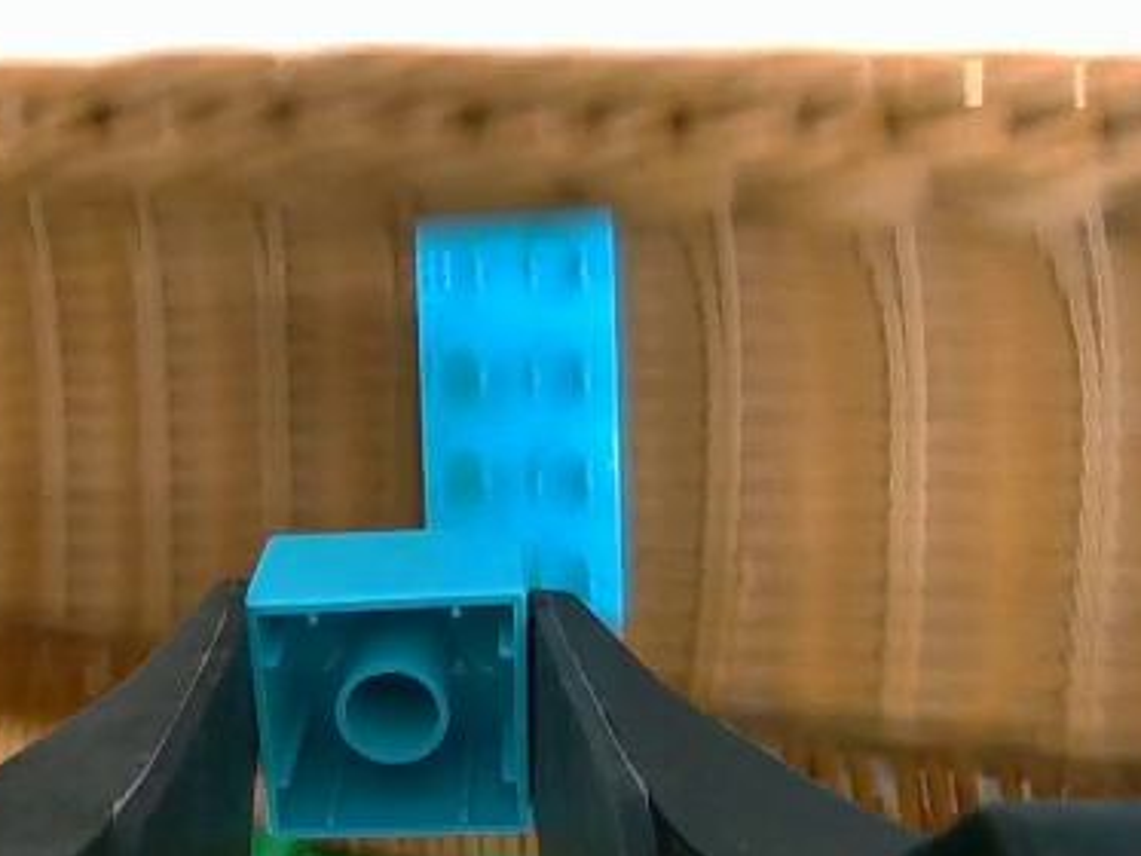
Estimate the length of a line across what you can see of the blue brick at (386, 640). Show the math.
True size ~ 3.5 cm
Edges: (383, 534), (392, 834)
Apparent size = sqrt((392 - 383)**2 + (834 - 534)**2) = 300 px
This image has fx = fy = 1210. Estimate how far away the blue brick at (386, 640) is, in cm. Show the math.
Distance from the camera = focal length * true size / apparent size = 1210 * 3.5 / 300 = 14.1 cm
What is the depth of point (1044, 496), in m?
0.191
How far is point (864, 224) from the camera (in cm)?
18.8
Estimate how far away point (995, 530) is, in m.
0.193
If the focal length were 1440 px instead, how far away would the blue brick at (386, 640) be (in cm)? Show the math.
Distance from the camera = focal length * true size / apparent size = 1440 * 3.5 / 300 = 16.8 cm
